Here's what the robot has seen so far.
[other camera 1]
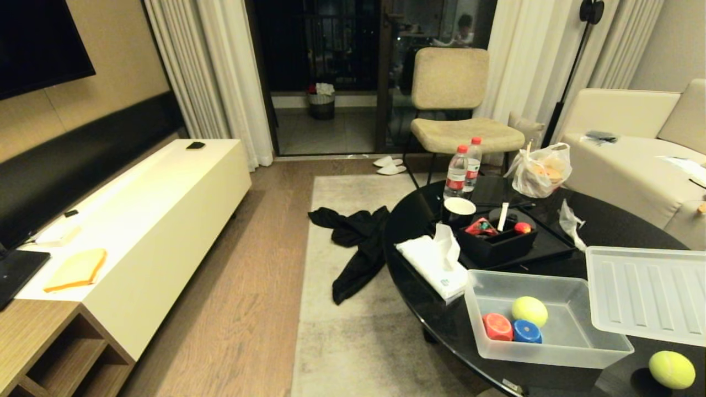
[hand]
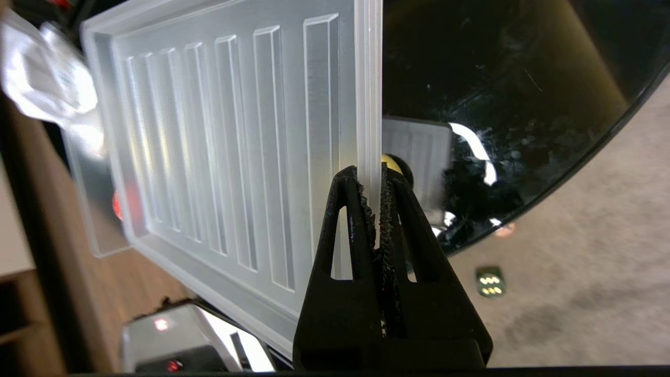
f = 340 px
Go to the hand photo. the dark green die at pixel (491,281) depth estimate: 71.7 cm
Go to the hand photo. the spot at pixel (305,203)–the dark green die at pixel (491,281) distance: 66.1 cm
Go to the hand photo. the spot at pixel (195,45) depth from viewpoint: 21.8 cm
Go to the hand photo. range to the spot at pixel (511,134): 31.4 cm
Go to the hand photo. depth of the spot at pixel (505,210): 32.3 cm
